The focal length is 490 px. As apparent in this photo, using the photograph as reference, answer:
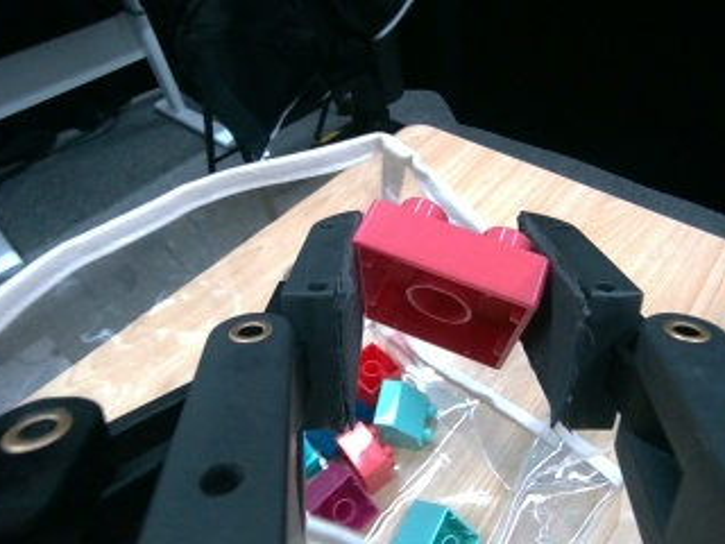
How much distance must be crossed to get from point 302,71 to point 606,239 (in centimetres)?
81.8

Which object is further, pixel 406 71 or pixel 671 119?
pixel 406 71

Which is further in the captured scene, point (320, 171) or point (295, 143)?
point (295, 143)

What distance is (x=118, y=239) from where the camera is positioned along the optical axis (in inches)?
7.66

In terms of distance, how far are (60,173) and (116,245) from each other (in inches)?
76.35

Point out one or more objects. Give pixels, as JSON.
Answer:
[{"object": "red plastic two-stud building brick", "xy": [447, 277]}]

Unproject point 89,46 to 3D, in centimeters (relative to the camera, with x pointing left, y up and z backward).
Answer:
(88.8, 73.9, -169.2)

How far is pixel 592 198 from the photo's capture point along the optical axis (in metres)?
0.459

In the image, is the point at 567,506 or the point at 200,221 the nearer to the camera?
the point at 200,221

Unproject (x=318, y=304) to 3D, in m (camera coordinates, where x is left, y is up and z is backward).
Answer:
(0.007, -0.005, -0.078)

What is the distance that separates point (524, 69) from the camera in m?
1.152

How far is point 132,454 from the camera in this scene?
7.1 centimetres

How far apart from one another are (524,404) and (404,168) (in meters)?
0.206

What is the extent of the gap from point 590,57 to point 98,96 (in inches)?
72.02

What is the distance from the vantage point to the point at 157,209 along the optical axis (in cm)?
19.8

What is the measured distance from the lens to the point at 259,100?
3.374 ft

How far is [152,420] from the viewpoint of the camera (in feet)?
0.238

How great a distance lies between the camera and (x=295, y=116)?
1.135m
